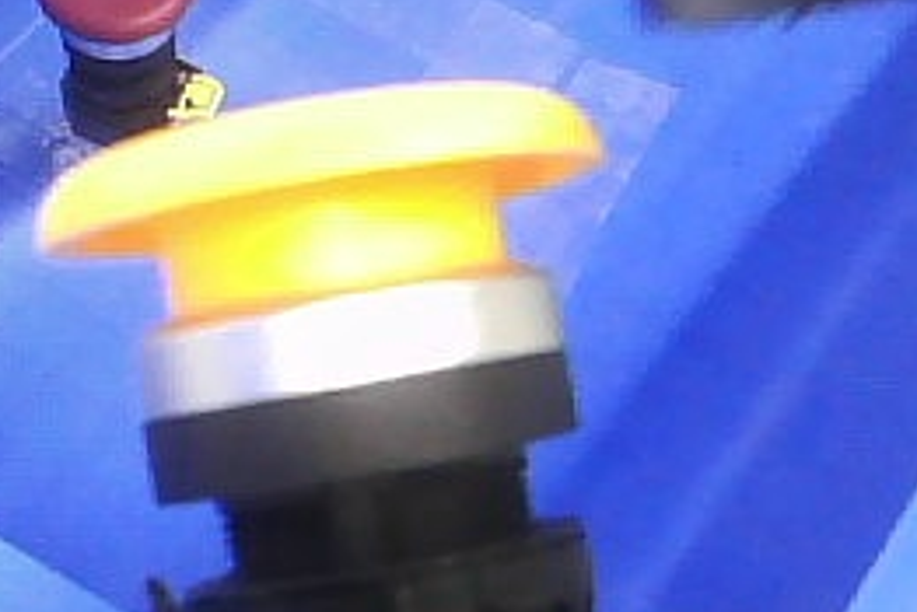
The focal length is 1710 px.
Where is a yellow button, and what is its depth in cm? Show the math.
Pixel: (278, 204)
Opposite edges: (42, 247), (600, 148)
Span in pixels = √((600 − 42)² + (247 − 148)²) = 567 px
Real span ≈ 3.7 cm
Distance = focal length × real span / span in pixels = 1710 × 3.7 / 567 = 11.2 cm
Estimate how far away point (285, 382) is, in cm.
10.5
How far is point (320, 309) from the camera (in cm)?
10.5
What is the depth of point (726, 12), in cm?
14.7
